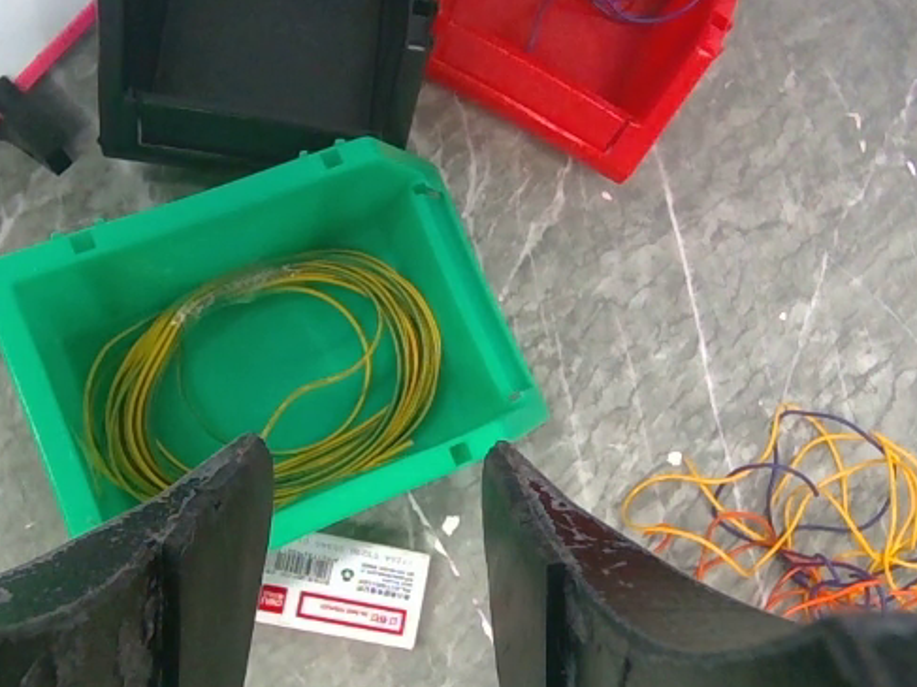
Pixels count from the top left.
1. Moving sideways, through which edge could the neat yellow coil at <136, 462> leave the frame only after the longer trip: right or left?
Right
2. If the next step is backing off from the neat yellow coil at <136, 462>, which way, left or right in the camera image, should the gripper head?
Right
